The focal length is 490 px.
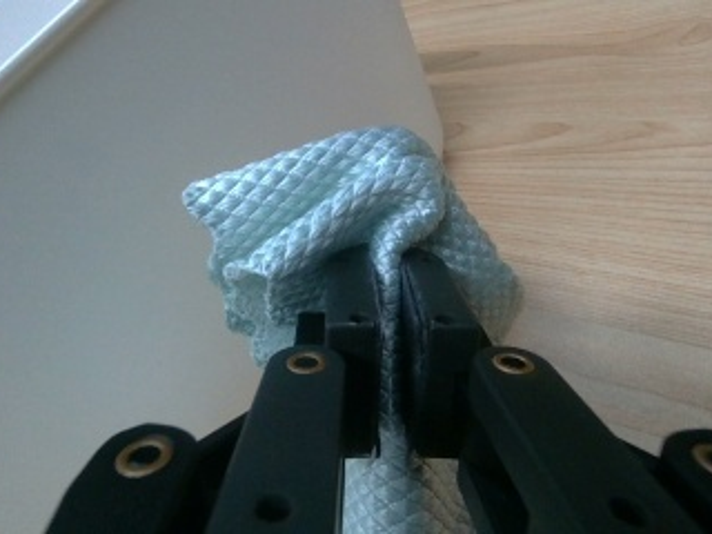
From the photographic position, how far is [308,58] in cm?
17.3

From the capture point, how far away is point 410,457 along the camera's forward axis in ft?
0.287

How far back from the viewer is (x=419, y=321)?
8.1 centimetres

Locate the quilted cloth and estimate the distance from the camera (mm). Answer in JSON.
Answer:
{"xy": [341, 201], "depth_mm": 95}

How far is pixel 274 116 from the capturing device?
17.0cm

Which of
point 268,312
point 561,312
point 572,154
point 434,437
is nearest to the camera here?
point 434,437

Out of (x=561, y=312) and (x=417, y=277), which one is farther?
(x=561, y=312)

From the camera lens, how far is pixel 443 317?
0.254 feet

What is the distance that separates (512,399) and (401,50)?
7.17 inches

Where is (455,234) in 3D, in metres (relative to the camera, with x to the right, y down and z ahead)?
(0.022, -0.007, 0.108)

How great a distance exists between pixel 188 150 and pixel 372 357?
0.340 ft

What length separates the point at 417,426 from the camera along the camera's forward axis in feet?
0.264

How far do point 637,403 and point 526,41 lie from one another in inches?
8.20

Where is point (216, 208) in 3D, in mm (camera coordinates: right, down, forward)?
(-27, -11, 93)

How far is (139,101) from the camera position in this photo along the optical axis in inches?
5.12

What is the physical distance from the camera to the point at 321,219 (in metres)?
0.094

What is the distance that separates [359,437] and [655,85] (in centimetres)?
21.5

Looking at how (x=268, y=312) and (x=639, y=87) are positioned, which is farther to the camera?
(x=639, y=87)
